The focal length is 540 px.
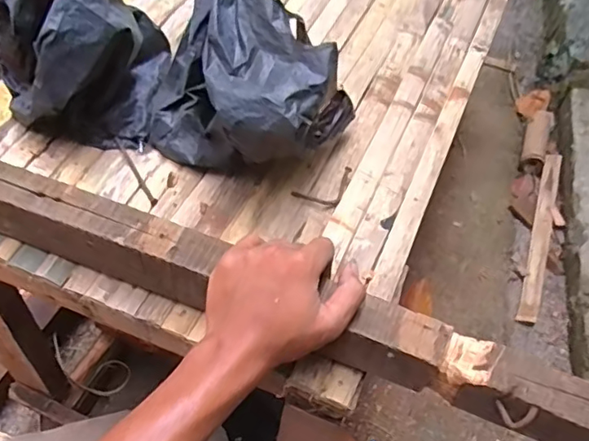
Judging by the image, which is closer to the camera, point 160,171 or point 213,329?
point 213,329

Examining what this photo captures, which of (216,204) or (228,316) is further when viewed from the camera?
(216,204)

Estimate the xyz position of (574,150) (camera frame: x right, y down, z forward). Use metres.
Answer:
(0.601, -0.139, 1.276)

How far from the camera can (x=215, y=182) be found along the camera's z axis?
1.894 feet

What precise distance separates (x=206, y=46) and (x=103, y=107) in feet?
0.46

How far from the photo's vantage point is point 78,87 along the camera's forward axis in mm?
534

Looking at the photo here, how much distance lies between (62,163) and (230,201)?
0.18m

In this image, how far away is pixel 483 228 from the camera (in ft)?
3.85

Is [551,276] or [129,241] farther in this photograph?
[551,276]

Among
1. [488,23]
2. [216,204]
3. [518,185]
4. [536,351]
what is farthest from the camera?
[518,185]

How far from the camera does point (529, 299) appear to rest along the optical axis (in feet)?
3.48

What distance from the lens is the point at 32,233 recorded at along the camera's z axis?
463 mm

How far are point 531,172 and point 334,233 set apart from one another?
889mm

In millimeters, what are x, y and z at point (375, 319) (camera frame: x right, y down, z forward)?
(60, 76, 410)

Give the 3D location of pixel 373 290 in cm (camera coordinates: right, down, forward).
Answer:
(7.1, 6.7, 50.4)

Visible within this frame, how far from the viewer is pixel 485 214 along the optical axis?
1193 mm

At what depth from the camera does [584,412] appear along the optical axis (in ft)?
1.24

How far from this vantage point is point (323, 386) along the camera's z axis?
0.43 m

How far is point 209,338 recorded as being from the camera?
1.256 ft

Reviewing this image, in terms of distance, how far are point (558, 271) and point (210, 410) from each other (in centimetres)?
95.1

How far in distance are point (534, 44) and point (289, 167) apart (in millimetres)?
1267

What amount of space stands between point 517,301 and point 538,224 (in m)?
0.21

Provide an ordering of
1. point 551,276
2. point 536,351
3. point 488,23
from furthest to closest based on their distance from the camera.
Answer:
point 551,276 > point 536,351 > point 488,23
